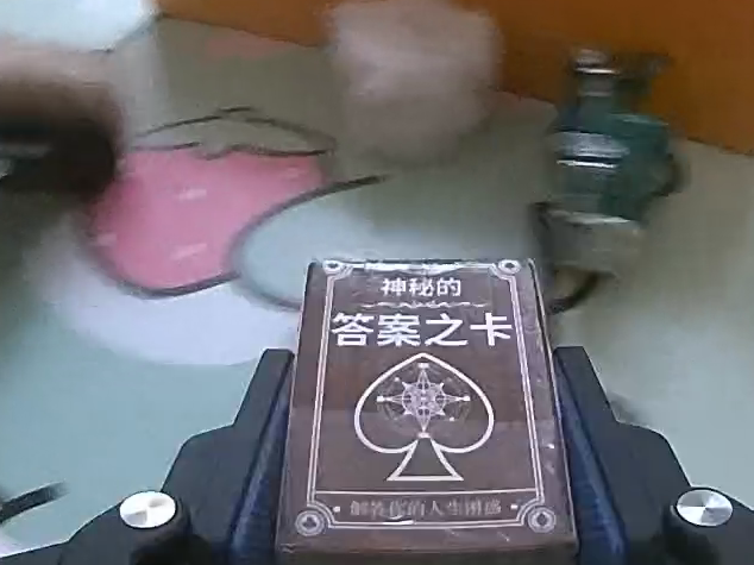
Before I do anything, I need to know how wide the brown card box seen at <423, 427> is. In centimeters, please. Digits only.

3.7

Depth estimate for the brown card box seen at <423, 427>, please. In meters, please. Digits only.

0.097

